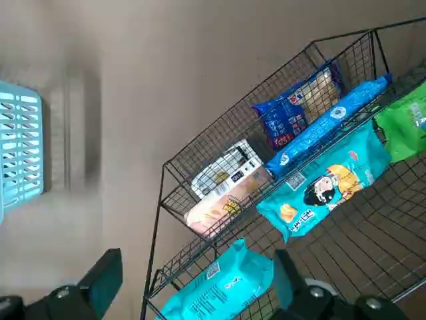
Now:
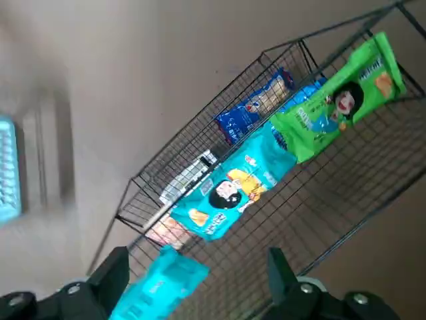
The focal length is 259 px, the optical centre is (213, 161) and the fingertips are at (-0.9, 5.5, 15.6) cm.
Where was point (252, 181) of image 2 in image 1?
[351, 179]
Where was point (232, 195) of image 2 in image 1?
[326, 192]
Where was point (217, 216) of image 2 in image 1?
[305, 213]
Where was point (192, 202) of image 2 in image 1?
[282, 196]
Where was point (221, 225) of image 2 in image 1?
[307, 222]
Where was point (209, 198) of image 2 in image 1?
[304, 193]
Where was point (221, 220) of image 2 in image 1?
[309, 217]
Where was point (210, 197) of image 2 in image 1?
[305, 193]
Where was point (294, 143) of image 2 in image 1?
[392, 140]
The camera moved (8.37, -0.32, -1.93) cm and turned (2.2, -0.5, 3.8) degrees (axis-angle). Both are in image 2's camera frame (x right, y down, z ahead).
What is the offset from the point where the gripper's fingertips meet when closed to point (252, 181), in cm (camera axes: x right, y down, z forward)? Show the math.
In image 1: (351, 179)
Lens distortion: small
Corrected for the turn = (351, 179) rotated by (-2.2, 0.5, -3.8) degrees = (356, 180)
Disparity in x = 356 - 252 = 104 px
Pixels from centre = 356 - 213 = 143 px
Depth = (focal length · move right - pixels from centre · move ahead) / disparity = (259 · 8.37 - 143 · (-1.93)) / 104 = (2167.83 - (-275.99)) / 104 = 2443.82 / 104 = 23.5 cm
Right of the camera = (x - centre x) · depth / focal length = (252 - 213) · 23.5 / 259 = 3.5 cm
Down from the camera = (y - centre y) · depth / focal length = (181 - 161) · 23.5 / 259 = 1.8 cm
From the fingertips = (right, down, depth) - fingertips = (3.5, 1.8, 23.5) - (-0.9, 5.5, 15.6) = (4.4, -3.7, 7.9) cm
Between the fingers? no
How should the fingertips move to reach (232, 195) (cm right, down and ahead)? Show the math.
In image 1: (326, 192)
Lens distortion: small
Corrected for the turn = (326, 192) rotated by (-2.2, 0.5, -3.8) degrees = (331, 195)
Disparity in x = 331 - 232 = 99 px
Pixels from centre = 331 - 213 = 118 px
Depth = (focal length · move right - pixels from centre · move ahead) / disparity = (259 · 8.37 - 118 · (-1.93)) / 99 = (2167.83 - (-227.74)) / 99 = 2395.57 / 99 = 24.2 cm
Right of the camera = (x - centre x) · depth / focal length = (232 - 213) · 24.2 / 259 = 1.8 cm
Down from the camera = (y - centre y) · depth / focal length = (195 - 161) · 24.2 / 259 = 3.2 cm
From the fingertips = (right, down, depth) - fingertips = (1.8, 3.2, 24.2) - (-0.9, 5.5, 15.6) = (2.7, -2.3, 8.6) cm
Between the fingers? no
